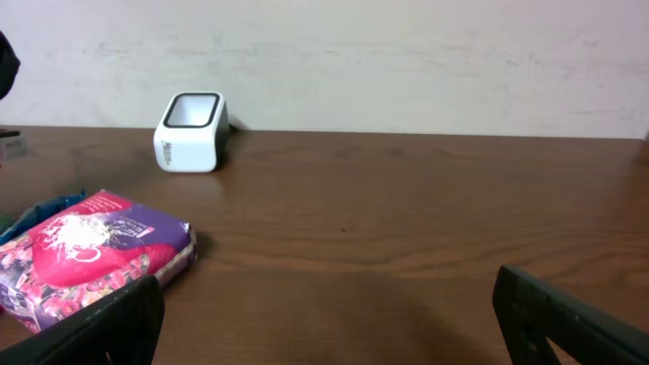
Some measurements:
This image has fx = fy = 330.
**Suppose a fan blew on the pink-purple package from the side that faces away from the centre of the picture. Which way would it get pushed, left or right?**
right

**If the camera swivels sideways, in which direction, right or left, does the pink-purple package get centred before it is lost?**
left

